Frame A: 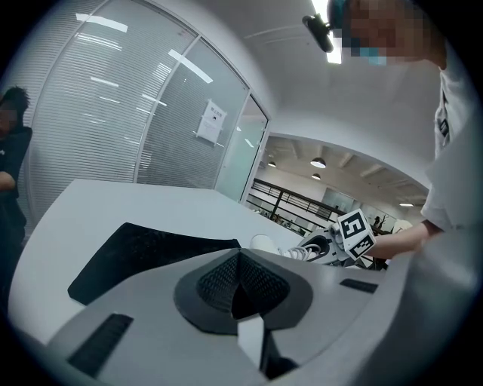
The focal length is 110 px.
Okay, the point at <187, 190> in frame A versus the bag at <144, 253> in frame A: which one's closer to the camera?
the bag at <144, 253> in frame A
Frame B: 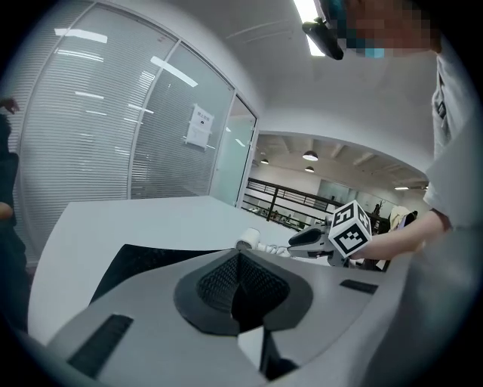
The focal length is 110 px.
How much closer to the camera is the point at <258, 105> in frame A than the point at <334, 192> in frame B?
2.61 meters
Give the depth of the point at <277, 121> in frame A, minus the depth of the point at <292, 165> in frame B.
-2.36 meters
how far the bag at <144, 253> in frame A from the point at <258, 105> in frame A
approximately 2.46 meters
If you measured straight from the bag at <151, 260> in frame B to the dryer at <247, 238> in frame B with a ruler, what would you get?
approximately 0.29 meters
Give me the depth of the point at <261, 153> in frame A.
approximately 2.37 meters
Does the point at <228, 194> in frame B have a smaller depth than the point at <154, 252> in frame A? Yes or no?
no
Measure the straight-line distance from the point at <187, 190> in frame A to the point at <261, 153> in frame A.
approximately 2.01 meters
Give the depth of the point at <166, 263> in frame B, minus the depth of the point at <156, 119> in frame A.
-0.55 meters
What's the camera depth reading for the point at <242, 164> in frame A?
approximately 2.09 meters
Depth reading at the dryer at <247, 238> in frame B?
approximately 0.36 meters
